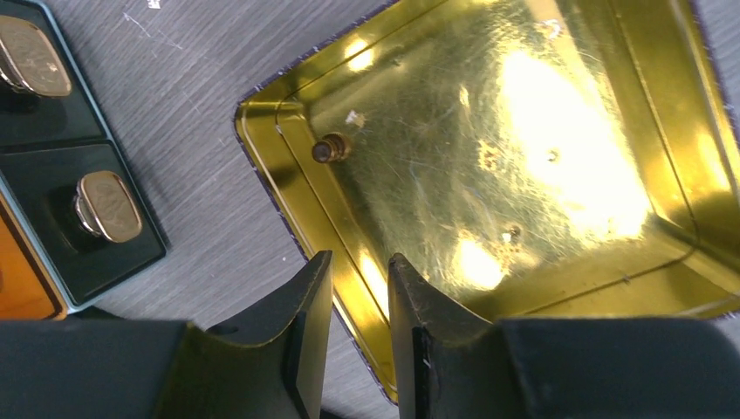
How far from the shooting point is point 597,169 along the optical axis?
18.9cm

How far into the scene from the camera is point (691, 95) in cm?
14.4

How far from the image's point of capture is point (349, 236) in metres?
0.222

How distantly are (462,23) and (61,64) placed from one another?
0.209 meters

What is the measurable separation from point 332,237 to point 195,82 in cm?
11.9

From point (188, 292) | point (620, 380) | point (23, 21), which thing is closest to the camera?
point (620, 380)

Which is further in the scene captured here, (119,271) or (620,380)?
(119,271)

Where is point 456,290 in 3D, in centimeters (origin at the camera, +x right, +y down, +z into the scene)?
(5.3, 4.4, 22.0)

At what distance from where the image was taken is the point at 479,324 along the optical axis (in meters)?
0.076

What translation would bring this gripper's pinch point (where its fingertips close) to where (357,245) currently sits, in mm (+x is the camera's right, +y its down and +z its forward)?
(-2, 1, 74)

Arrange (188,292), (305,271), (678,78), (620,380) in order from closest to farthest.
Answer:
(620,380)
(305,271)
(678,78)
(188,292)

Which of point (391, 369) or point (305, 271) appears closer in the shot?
point (305, 271)

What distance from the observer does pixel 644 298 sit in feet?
0.640

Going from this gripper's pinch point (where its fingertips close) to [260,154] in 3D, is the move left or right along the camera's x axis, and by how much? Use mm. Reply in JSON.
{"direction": "left", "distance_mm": 45}

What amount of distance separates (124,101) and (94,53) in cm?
3.1

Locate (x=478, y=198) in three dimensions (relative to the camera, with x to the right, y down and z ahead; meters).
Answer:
(0.061, -0.008, 0.203)

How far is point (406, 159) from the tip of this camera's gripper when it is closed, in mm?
76

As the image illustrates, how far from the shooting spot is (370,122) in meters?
0.202

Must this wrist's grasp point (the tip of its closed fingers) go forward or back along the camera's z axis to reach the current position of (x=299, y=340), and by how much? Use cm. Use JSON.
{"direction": "back", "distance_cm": 7.3}

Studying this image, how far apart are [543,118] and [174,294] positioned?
9.99 inches

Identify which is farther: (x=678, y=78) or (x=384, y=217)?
(x=384, y=217)

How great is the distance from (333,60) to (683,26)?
134 mm

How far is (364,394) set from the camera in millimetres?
254

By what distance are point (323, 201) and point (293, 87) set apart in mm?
64

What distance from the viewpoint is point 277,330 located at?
71 millimetres

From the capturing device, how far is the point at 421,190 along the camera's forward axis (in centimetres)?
20.7

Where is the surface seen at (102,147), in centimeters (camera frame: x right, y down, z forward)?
(-15.6, -4.0, 22.2)
